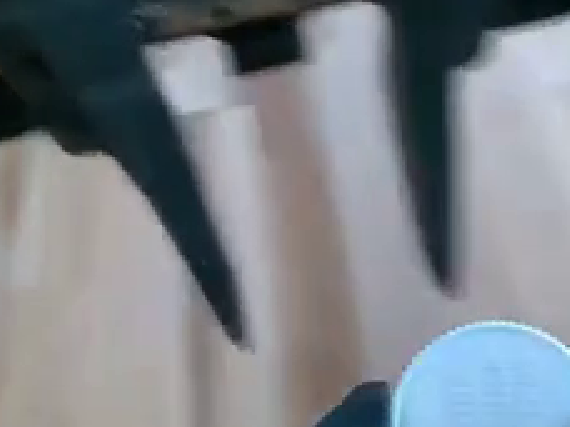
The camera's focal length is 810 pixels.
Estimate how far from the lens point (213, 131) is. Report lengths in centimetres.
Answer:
50.4 centimeters
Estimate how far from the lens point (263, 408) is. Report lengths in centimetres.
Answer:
38.9 centimeters
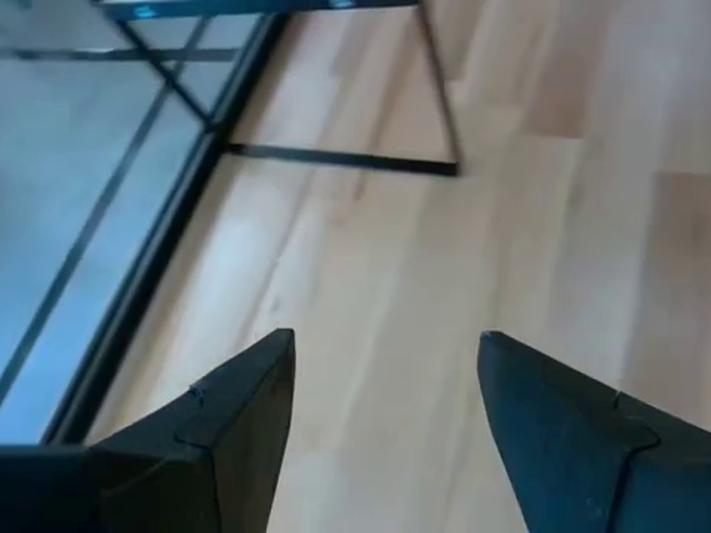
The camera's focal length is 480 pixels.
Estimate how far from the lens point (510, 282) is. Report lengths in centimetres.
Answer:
28.1 centimeters
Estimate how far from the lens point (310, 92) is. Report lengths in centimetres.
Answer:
40.4 centimeters
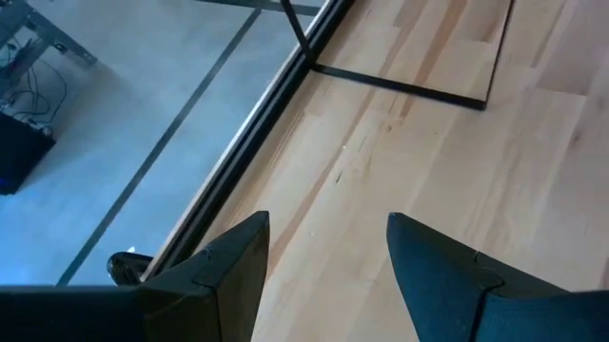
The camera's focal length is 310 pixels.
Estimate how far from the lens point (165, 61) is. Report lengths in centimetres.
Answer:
210.2 centimeters
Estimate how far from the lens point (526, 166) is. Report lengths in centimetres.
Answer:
25.6 centimeters
